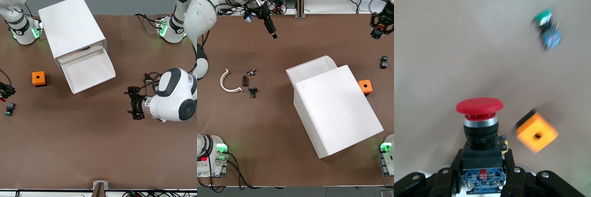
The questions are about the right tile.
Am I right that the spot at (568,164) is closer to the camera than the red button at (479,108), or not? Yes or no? No
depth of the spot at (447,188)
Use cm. ~9.3cm
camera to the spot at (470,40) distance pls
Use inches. ~15.5in
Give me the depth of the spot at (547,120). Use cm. ~47.1cm
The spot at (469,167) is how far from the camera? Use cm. ~13.4cm
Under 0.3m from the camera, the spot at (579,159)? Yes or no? No
